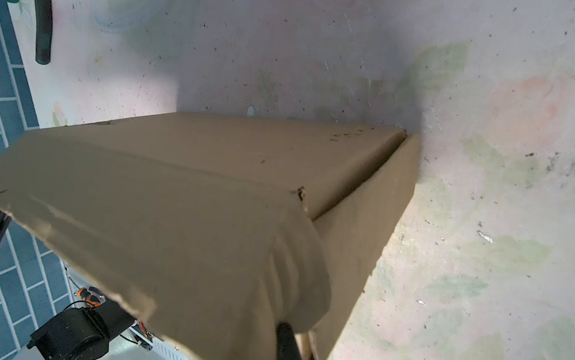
depth of the spot at column 550, row 347
228 millimetres.
From where the camera is, is the spot at column 383, row 272 the more distant one compared to the spot at column 449, row 122? True or false?
True.
How far into the scene is the spot at column 55, row 87, counting from the camera?
510 millimetres.
